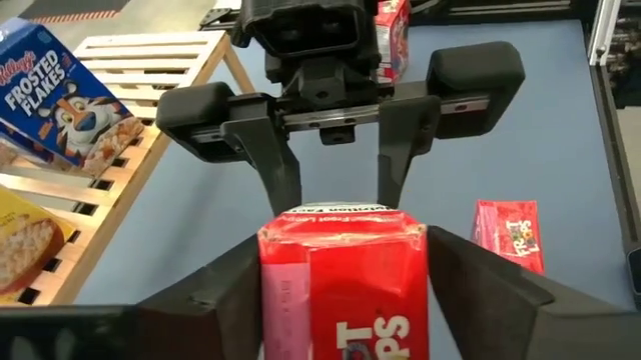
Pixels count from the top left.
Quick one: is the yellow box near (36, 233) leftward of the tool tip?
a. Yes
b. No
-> a.
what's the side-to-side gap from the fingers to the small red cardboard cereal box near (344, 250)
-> 0.5 cm to the left
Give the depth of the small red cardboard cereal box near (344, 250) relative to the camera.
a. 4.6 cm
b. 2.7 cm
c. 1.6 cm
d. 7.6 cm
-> d.
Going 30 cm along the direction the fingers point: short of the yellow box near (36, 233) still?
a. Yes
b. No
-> b.
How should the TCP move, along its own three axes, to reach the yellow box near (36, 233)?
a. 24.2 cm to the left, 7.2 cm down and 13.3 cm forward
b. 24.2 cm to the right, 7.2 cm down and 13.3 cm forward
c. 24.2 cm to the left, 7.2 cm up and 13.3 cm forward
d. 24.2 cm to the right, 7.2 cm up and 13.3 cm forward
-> a.
